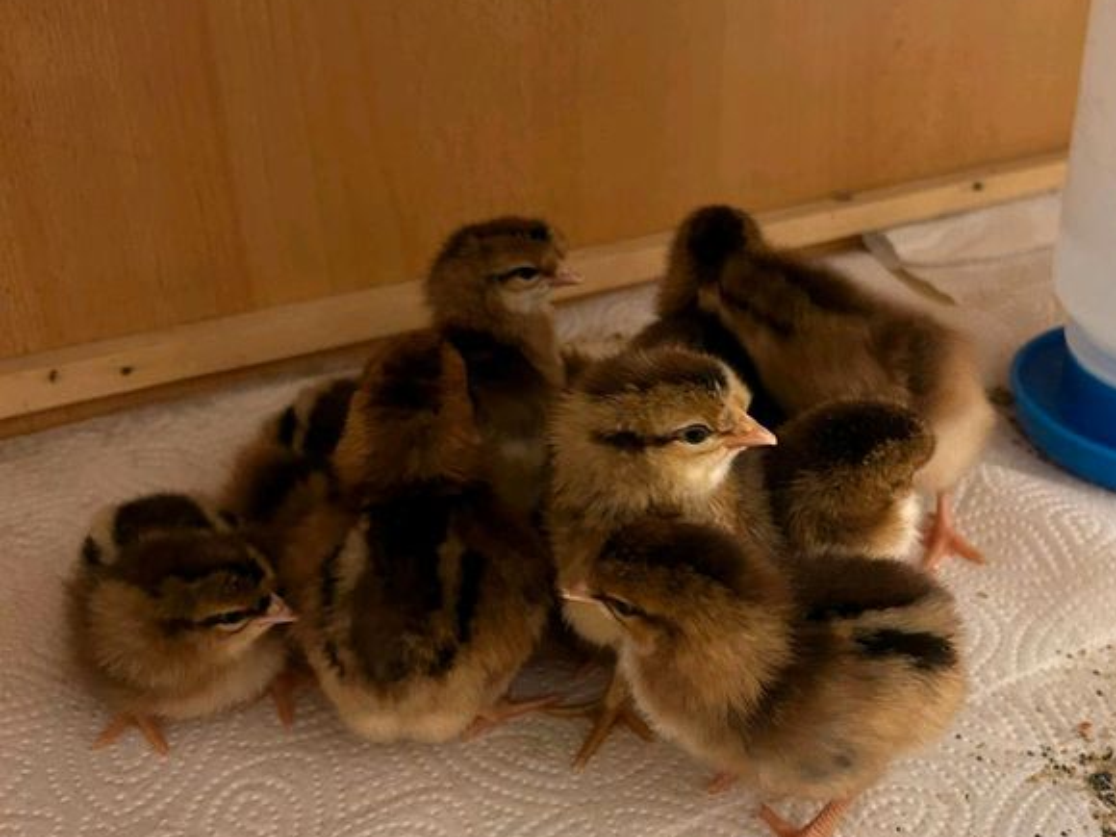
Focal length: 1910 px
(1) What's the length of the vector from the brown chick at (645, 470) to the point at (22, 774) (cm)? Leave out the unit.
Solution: 14.8
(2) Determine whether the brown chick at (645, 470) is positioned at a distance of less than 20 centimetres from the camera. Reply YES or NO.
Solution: NO
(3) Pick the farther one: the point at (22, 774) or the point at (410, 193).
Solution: point at (410, 193)
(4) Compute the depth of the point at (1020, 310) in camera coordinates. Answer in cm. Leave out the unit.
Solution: 58.8
